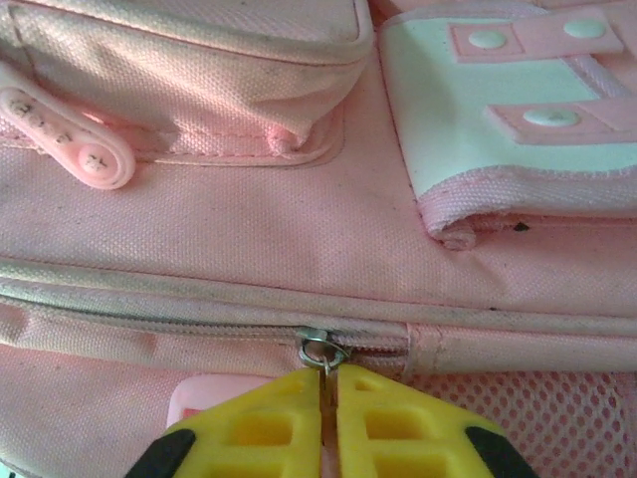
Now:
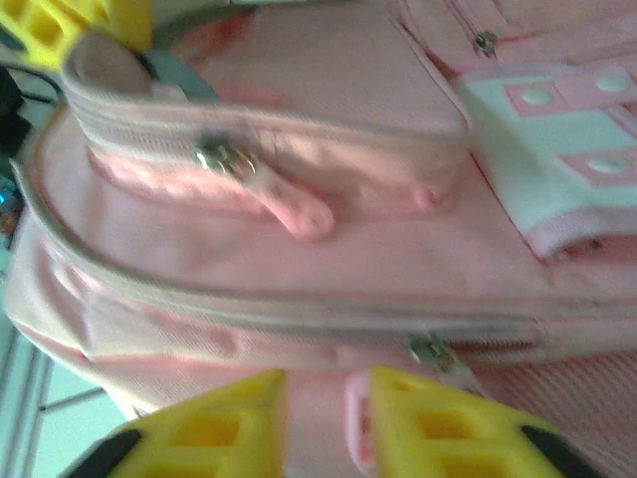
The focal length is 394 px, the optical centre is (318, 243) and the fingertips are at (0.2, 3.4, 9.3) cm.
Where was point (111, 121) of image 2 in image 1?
out of view
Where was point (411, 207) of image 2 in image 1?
[261, 151]
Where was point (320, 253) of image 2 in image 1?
[119, 207]
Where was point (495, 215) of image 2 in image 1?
[387, 174]
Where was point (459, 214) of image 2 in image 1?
[333, 168]
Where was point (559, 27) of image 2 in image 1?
out of view
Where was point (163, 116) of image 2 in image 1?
out of view
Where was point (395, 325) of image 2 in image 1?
[205, 314]
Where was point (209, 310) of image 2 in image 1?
out of view
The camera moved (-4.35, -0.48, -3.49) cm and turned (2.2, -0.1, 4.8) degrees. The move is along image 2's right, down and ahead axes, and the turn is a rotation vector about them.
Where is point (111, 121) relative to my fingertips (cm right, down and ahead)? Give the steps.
Match in image 1: out of view, so can't triangulate
Estimated depth ~ 10.8 cm
Right of the camera = (x - centre x) * depth / focal length = (111 - 318) * 10.8 / 394 = -5.7 cm
Down from the camera = (y - centre y) * depth / focal length = (121 - 243) * 10.8 / 394 = -3.3 cm
Offset = (right, down, depth) - fingertips = (-5.7, -3.3, 10.8) - (0.2, 3.4, 9.3) = (-5.9, -6.7, 1.5) cm
Between the fingers? no
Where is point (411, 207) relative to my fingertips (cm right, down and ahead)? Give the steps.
Match in image 1: (261, 151)
Lens distortion: small
Without the rotation = (261, 151) rotated by (-2.2, 0.1, -4.8) degrees = (255, 172)
Parallax in x = 255 - 411 = -156 px
Pixels from centre = 255 - 318 = -63 px
Depth = (focal length * move right - pixels from centre * move ahead) / parallax = (394 * (-4.35) - (-63) * (-3.49)) / (-156) = (-1713.9 - 219.87) / (-156) = -1933.77 / (-156) = 12.4 cm
Right of the camera = (x - centre x) * depth / focal length = (411 - 318) * 12.4 / 394 = 2.9 cm
Down from the camera = (y - centre y) * depth / focal length = (207 - 243) * 12.4 / 394 = -1.1 cm
Offset = (right, down, depth) - fingertips = (2.9, -1.1, 12.4) - (0.2, 3.4, 9.3) = (2.7, -4.5, 3.1) cm
Between the fingers? no
